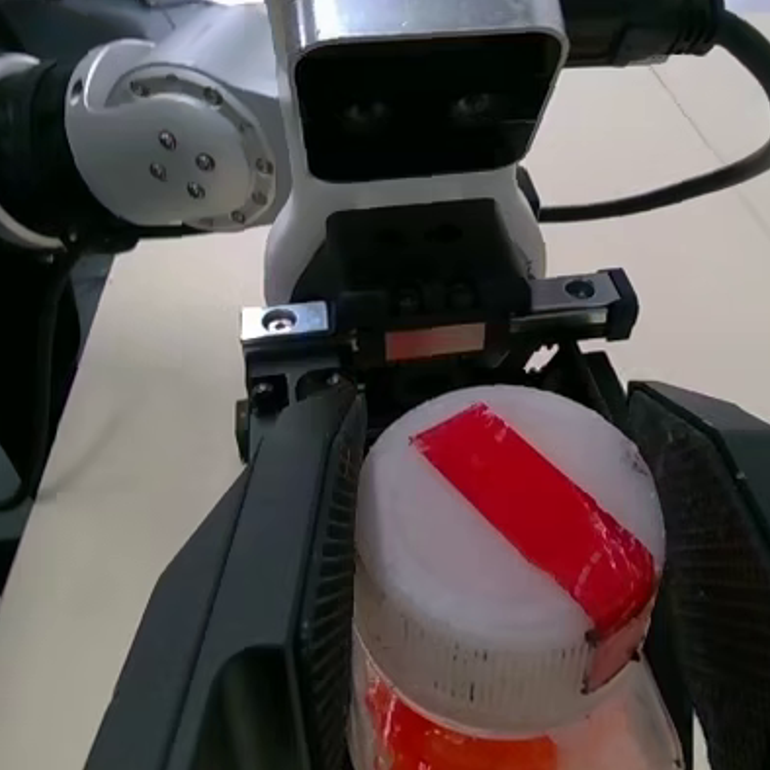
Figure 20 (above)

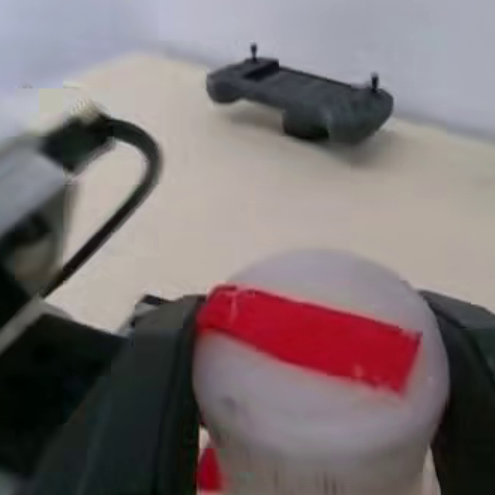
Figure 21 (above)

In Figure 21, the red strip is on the right.
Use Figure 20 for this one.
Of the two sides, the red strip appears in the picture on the right.
